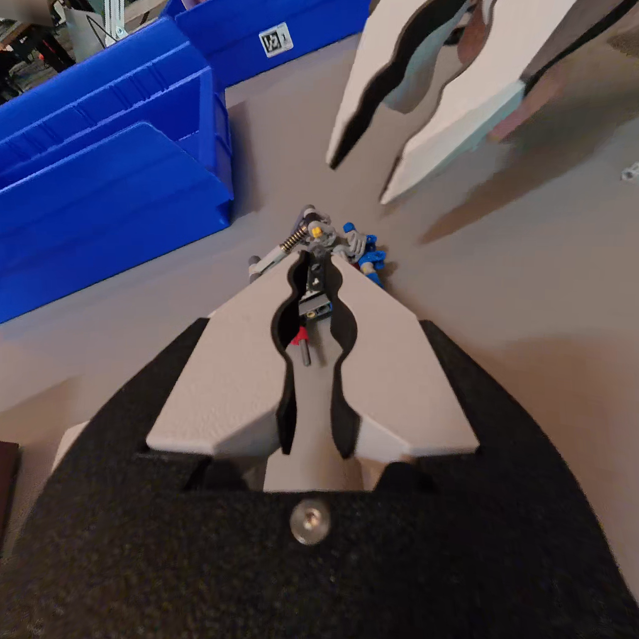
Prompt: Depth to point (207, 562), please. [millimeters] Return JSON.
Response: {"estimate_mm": 49}

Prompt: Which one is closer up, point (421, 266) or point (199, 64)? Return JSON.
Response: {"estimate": "point (421, 266)"}

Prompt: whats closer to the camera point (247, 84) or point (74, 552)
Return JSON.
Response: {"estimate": "point (74, 552)"}

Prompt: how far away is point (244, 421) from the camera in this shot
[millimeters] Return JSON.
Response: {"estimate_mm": 70}

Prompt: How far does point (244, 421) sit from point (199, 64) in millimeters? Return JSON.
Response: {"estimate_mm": 400}

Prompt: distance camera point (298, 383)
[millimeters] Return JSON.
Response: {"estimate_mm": 191}

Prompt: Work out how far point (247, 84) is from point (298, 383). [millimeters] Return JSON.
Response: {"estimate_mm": 485}

